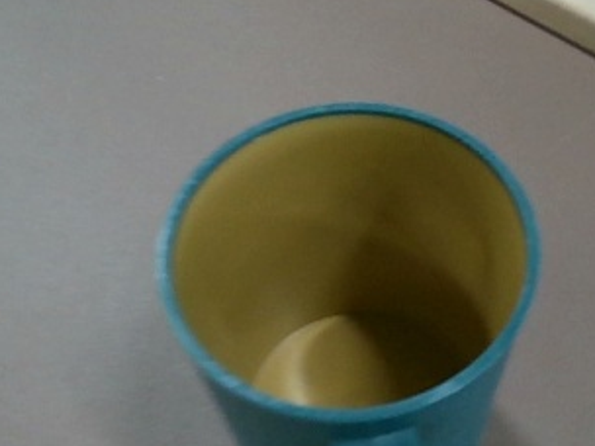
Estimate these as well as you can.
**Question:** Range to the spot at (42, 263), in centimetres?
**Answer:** 28.9 cm

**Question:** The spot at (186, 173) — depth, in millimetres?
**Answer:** 310 mm

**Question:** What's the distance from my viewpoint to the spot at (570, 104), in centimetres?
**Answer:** 31.5 cm

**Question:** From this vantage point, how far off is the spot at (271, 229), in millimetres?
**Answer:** 210 mm

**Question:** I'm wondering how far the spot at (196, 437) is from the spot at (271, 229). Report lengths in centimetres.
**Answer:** 7.6 cm

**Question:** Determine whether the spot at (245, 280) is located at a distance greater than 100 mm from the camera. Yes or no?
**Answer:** Yes

